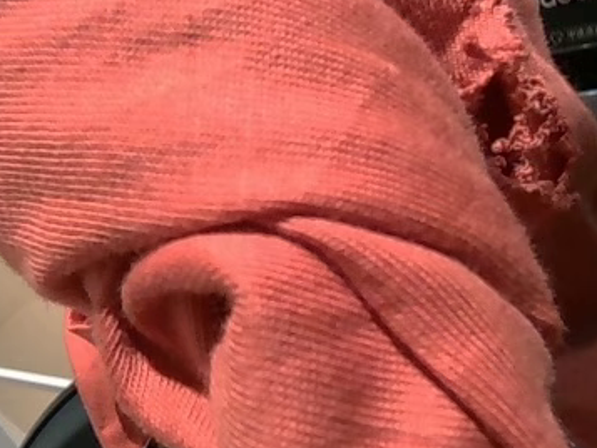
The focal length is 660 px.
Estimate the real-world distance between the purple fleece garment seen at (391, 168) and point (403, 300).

No purple fleece garment in view, so I can't say.

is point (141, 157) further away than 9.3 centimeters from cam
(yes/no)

no

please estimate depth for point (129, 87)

It's about 6.6 centimeters away.

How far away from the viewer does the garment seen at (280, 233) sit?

It's about 6.3 centimeters away.

